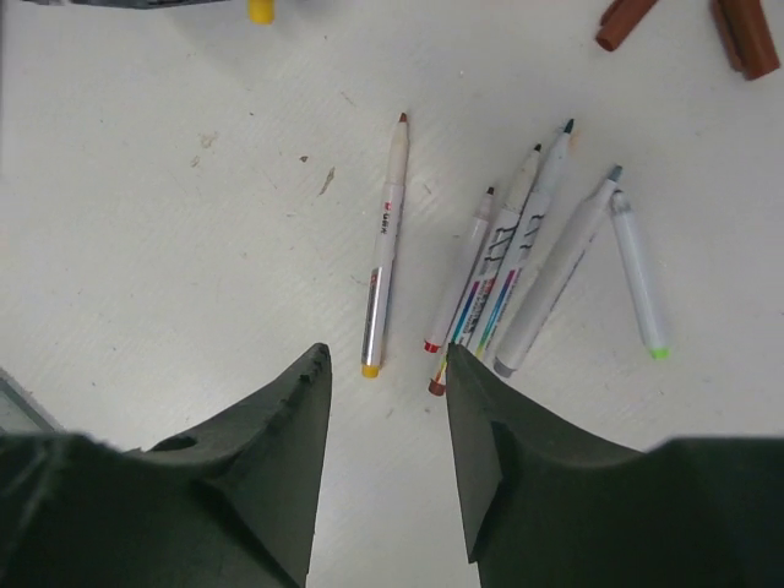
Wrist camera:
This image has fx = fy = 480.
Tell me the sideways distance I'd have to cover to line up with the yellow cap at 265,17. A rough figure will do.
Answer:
5 cm left.
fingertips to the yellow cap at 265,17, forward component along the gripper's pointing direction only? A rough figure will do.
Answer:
13 cm.
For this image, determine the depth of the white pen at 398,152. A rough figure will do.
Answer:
23 cm.
